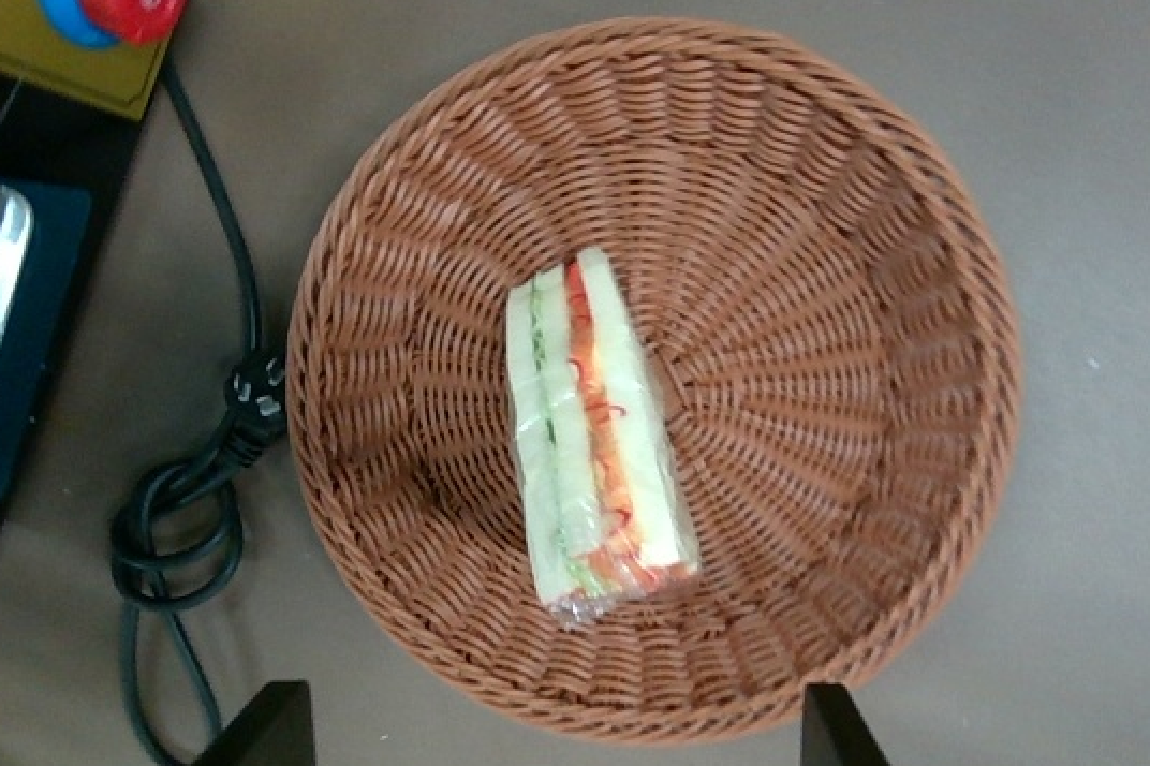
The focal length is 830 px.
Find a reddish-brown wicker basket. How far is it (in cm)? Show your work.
Pixel: (835, 181)
Edges: (290, 380), (1018, 380)
Apparent size = 1018 - 290 = 728 px
True size ≈ 28.9 cm
Depth = focal length * true size / apparent size = 830 * 28.9 / 728 = 32.9 cm
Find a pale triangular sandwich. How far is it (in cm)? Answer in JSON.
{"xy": [593, 438], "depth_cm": 28.9}
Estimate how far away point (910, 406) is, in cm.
35.8
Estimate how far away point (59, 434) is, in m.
0.405
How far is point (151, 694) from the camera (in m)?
0.423
